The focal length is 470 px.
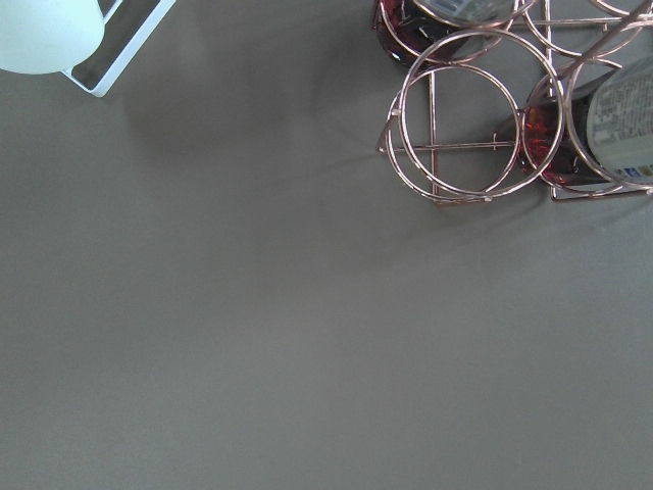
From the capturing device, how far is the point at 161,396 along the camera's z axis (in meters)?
0.367

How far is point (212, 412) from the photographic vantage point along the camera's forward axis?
0.368 meters

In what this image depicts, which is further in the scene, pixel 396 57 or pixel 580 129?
pixel 396 57

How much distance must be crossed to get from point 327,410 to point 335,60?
0.268m

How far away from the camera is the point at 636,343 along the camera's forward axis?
367 millimetres

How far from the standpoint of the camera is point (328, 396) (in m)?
0.367

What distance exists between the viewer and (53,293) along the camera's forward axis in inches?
14.37

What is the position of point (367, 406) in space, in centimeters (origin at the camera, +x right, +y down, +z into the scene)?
(3.2, 12.3, 36.8)

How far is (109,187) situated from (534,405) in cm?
36.8

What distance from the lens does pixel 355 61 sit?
1.182 feet

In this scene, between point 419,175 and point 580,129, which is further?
point 419,175

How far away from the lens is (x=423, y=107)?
0.361 m

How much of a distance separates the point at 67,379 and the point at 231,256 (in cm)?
15.9

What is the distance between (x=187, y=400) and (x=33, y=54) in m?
0.255

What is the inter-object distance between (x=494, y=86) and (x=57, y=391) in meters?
0.410

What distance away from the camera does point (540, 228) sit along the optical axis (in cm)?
36.5

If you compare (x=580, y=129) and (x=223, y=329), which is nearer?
(x=580, y=129)

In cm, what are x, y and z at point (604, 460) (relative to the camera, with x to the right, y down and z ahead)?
(21.7, 16.7, 37.0)

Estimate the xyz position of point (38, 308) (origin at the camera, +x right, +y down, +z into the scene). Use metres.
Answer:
(-0.223, 0.047, 0.365)

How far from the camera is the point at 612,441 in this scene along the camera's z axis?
369mm

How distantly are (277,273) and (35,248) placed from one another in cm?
18.7
